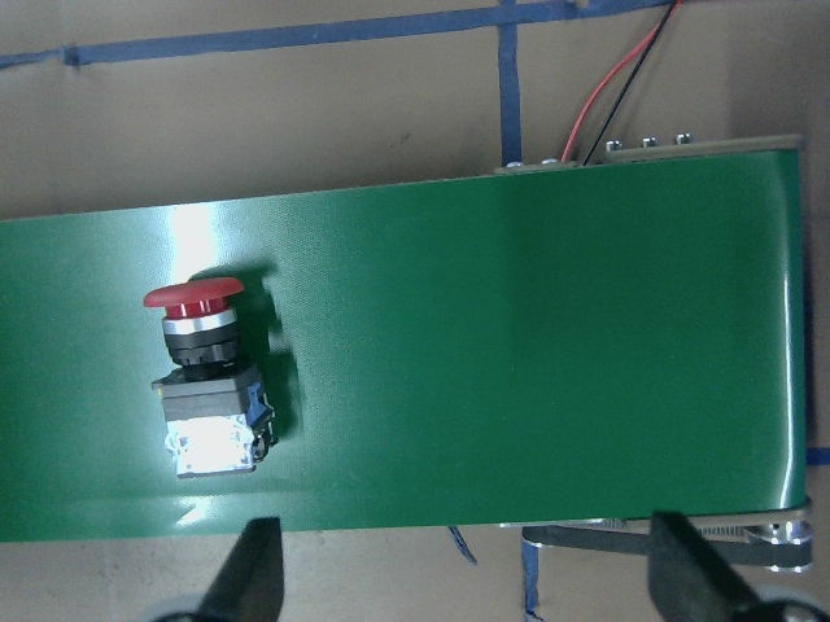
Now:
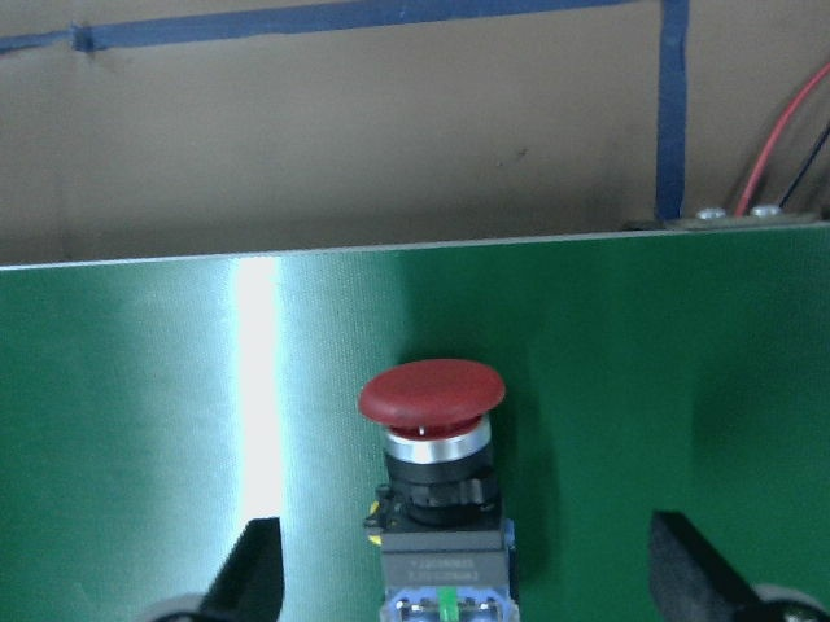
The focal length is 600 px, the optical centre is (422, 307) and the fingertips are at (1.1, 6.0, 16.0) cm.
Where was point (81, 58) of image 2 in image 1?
[69, 71]
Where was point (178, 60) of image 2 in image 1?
[145, 71]
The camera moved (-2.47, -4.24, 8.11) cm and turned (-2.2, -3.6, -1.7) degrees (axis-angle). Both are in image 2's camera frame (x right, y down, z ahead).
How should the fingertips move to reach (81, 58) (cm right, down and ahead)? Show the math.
In image 1: (69, 71)
Lens distortion: small
With the camera's turn undone = (69, 71) rotated by (2.2, 3.6, 1.7) degrees = (120, 43)
Shift in x = 120 - 81 = 39 px
Pixels from centre = 120 - 422 = -302 px
Depth = (focal length * move right - pixels from centre * move ahead) / shift = (600 * (-2.47) - (-302) * 8.11) / 39 = (-1482 - (-2449.22)) / 39 = 967.22 / 39 = 24.8 cm
Right of the camera ~ -14.2 cm
Down from the camera ~ -10.4 cm
From the fingertips = (right, down, depth) - fingertips = (-14.2, -10.4, 24.8) - (1.1, 6.0, 16.0) = (-15.3, -16.4, 8.8) cm
Between the fingers? no
